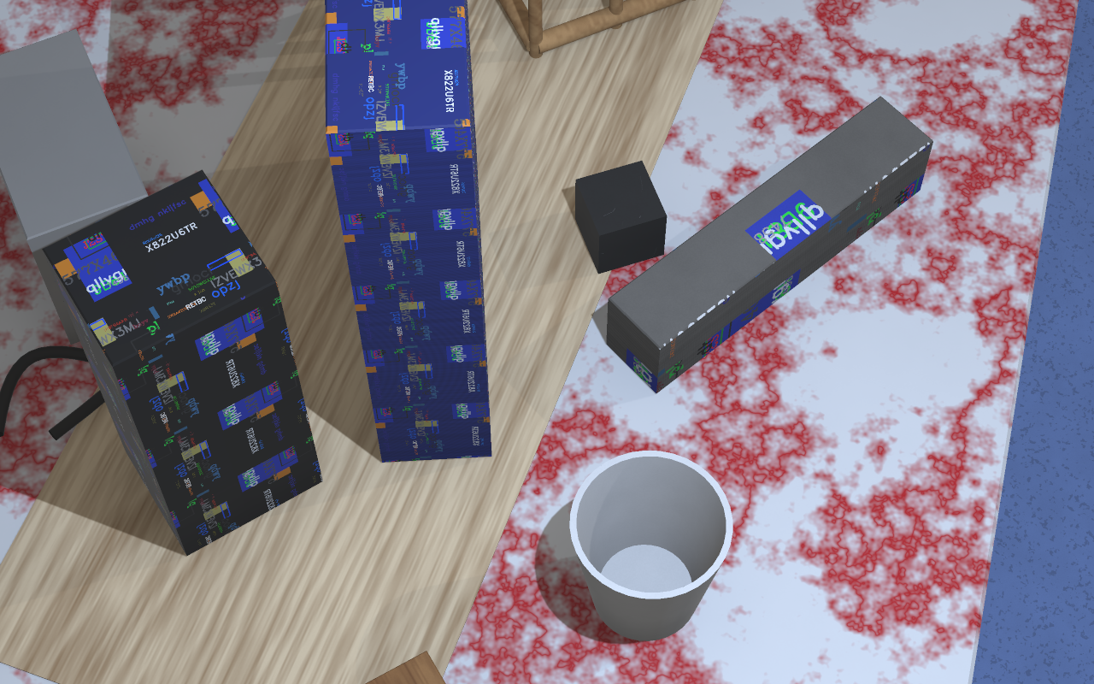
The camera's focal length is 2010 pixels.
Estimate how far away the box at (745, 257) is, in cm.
104.2
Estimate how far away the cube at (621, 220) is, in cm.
104.7
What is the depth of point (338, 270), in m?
1.047
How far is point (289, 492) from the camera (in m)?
0.973
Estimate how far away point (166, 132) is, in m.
1.093
